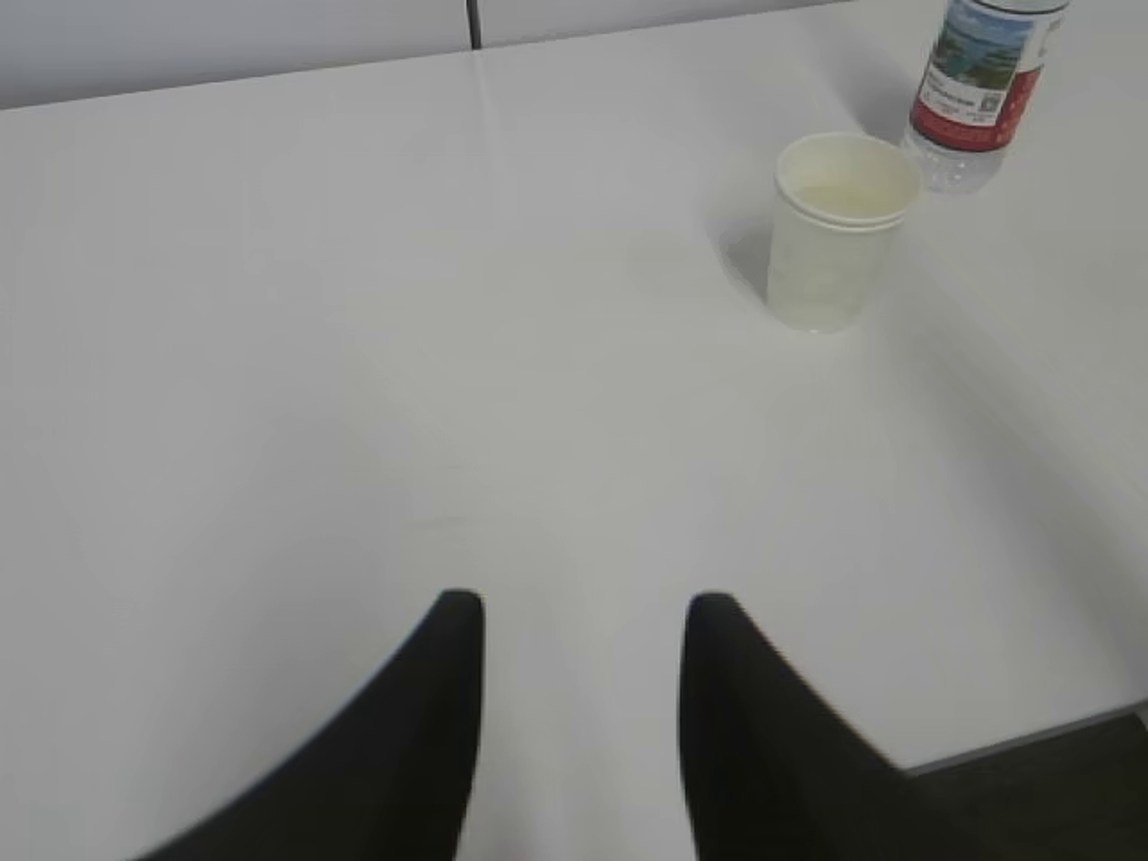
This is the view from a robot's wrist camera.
Which side of the cup would you tap to send it away from the middle of the picture, right or left? Answer: Left.
Suppose a robot must pull the cup, not push it, so it lines up with the image centre. Which side of the cup should the gripper hold, left or right? Answer: Left.
Suppose the photo is turned upside down. Does the bottle at (991, 49) end up nearer the top than the cup? Answer: No.
